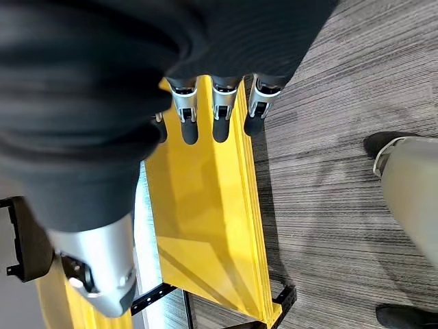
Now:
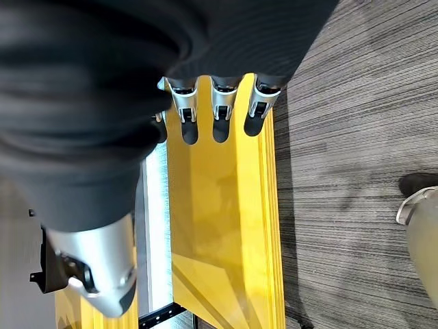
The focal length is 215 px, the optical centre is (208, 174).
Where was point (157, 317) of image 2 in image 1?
[148, 299]
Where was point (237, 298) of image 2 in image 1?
[223, 268]
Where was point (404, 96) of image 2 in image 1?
[365, 59]
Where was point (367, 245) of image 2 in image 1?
[338, 204]
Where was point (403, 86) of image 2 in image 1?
[364, 49]
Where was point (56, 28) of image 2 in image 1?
on the gripper
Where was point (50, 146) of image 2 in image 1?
on the gripper
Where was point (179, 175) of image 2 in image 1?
[155, 158]
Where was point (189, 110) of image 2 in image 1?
on the gripper
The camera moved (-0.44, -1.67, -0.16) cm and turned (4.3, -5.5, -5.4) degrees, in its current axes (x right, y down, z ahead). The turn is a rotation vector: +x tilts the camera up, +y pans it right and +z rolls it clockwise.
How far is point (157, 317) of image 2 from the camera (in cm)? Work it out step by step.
In image 1: (148, 299)
Lens distortion: small
Without the rotation = (148, 299) rotated by (-4.3, 5.5, 5.4) degrees = (155, 313)
Parallax in y = 313 - 317 = -4 px, too small to triangulate
Depth ≈ 68.3 cm
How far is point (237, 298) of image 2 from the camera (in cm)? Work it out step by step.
In image 1: (223, 268)
Lens distortion: small
Without the rotation = (223, 268) rotated by (-4.3, 5.5, 5.4) degrees = (235, 291)
Parallax in y = 291 - 298 = -7 px, too small to triangulate
Depth ≈ 53.0 cm
